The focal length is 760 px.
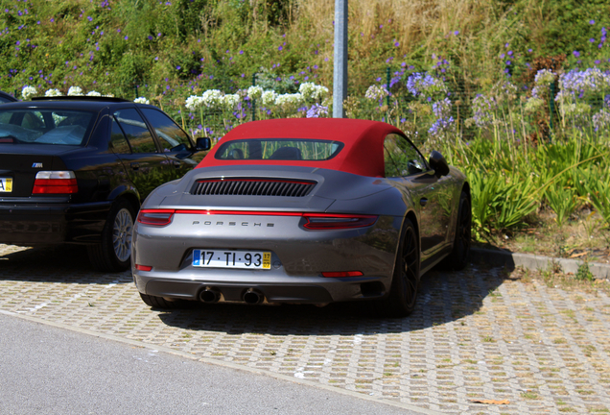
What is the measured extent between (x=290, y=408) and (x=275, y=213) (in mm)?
1527

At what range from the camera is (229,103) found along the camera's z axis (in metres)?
12.7

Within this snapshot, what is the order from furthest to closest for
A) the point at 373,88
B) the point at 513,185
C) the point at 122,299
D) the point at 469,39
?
the point at 469,39, the point at 373,88, the point at 513,185, the point at 122,299

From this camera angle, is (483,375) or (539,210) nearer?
(483,375)

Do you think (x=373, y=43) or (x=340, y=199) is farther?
(x=373, y=43)

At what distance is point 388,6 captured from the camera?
766 inches

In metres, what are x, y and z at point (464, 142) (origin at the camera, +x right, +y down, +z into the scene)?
(2.52, -1.02, 11.95)

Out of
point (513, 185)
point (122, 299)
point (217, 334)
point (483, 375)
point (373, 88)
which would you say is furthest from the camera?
point (373, 88)

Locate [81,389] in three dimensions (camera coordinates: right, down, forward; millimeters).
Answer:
(-1234, 1002, 4180)

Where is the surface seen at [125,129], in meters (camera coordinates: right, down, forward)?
(-1.86, -0.81, 7.83)

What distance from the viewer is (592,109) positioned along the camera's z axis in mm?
13305

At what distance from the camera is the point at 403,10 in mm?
18922

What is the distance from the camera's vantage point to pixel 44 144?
7090mm

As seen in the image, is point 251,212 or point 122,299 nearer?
point 251,212

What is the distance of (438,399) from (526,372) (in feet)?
2.51

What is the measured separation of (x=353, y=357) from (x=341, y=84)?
211 inches

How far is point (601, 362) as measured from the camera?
4.71m

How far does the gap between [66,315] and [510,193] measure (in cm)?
502

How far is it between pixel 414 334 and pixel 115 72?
61.2 feet

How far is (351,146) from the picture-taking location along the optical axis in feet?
18.9

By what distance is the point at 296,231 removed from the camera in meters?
4.99

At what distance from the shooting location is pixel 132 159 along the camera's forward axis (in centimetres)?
765

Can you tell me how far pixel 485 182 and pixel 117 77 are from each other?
15.7 m
